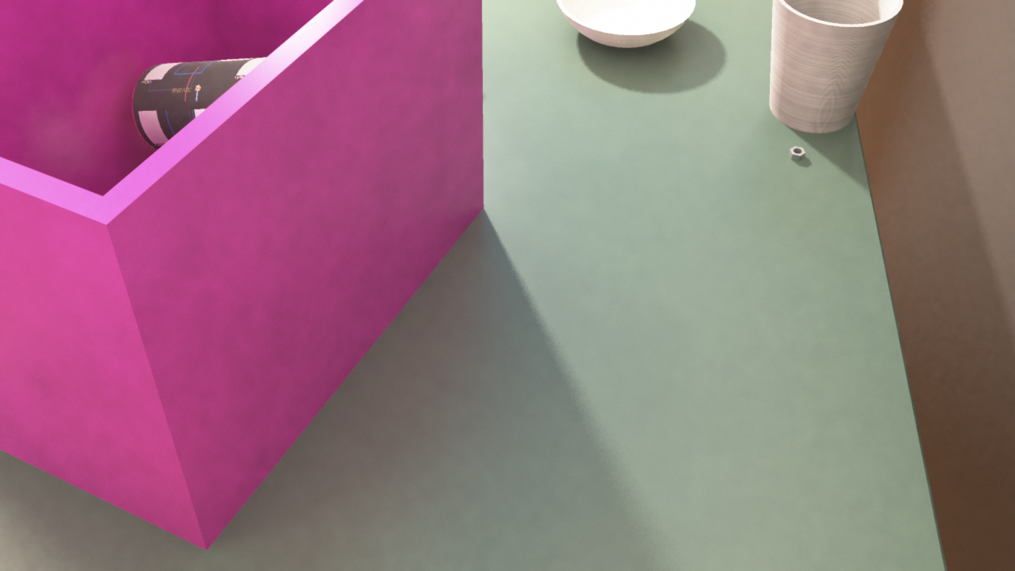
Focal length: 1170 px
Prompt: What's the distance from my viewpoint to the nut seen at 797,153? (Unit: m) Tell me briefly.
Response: It's about 0.822 metres away.

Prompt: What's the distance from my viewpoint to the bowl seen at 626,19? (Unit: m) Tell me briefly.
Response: It's about 0.947 metres away.

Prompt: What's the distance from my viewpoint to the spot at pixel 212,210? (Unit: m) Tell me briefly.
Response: It's about 0.500 metres away.

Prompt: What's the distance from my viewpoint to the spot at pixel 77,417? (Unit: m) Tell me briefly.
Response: It's about 0.564 metres away.

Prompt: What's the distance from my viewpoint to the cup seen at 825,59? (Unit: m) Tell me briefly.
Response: It's about 0.795 metres away.

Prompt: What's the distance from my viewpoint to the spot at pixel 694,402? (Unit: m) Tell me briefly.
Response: It's about 0.667 metres away.

